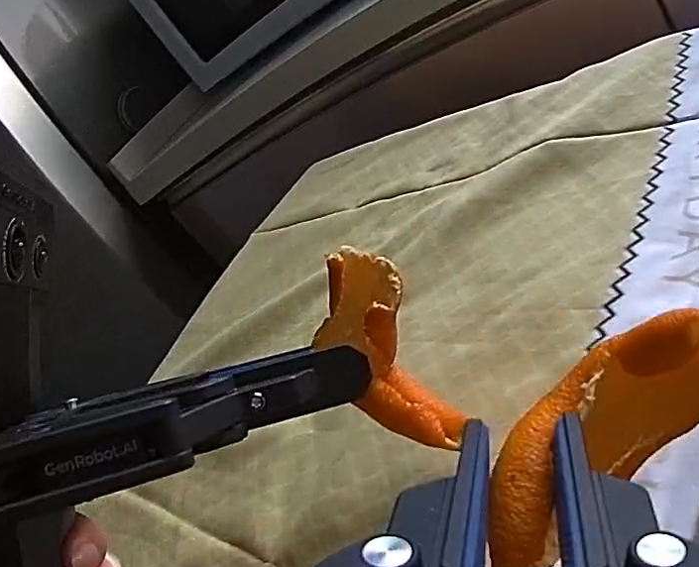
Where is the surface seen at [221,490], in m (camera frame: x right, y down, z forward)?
(-0.067, 0.099, 0.284)

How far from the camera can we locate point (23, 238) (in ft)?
0.648

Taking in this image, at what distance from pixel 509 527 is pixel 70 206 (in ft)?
2.799

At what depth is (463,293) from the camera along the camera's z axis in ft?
0.861

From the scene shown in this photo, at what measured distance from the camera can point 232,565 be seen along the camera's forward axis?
0.239m

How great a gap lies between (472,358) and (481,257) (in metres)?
0.062

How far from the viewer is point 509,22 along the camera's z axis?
0.522 meters

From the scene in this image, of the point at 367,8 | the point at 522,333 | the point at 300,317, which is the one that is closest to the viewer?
the point at 522,333

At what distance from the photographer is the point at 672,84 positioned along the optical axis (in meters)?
0.258

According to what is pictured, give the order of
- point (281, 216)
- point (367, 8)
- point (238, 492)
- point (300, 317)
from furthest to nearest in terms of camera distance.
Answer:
point (367, 8)
point (281, 216)
point (300, 317)
point (238, 492)

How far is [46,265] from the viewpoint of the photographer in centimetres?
22.2

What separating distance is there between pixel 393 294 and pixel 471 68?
1.475ft

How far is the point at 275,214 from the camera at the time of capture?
52.1 centimetres

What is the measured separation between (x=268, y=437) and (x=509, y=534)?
19.4cm

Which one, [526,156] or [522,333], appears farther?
[526,156]

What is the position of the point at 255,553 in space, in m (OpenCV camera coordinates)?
(-0.044, 0.110, 0.235)

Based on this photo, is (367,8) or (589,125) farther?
(367,8)

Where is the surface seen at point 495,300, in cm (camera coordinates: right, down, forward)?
(6.0, 0.7, 24.4)

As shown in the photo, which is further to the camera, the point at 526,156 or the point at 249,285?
the point at 249,285

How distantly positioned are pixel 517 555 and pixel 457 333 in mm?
145

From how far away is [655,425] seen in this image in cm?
11.5

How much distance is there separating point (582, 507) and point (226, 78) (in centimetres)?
98.3

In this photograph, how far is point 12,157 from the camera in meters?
0.790
